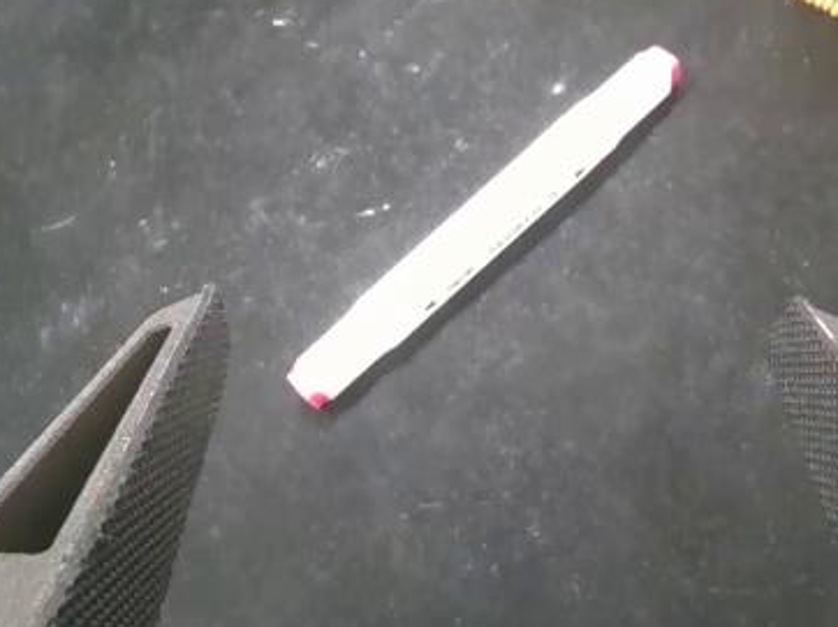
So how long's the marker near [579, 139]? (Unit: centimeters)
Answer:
About 15.1 cm.
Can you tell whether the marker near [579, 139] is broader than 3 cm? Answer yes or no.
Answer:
No.
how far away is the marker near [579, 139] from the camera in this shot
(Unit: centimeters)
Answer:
About 22.2 cm.
